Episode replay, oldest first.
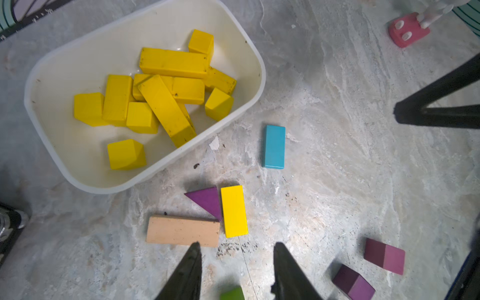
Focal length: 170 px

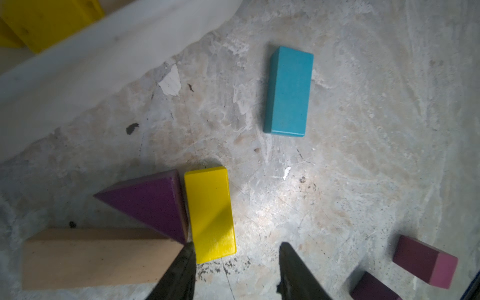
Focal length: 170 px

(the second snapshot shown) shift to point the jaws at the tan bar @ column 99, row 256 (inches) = left by 3.4; down by 0.6
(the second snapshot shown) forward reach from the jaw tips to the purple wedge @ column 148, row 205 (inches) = 0.4
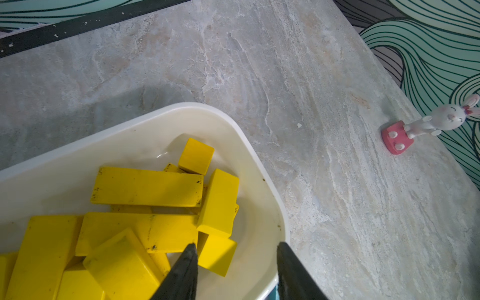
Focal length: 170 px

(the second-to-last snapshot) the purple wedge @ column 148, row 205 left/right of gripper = left
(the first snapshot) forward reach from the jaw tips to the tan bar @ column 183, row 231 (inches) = 3.4
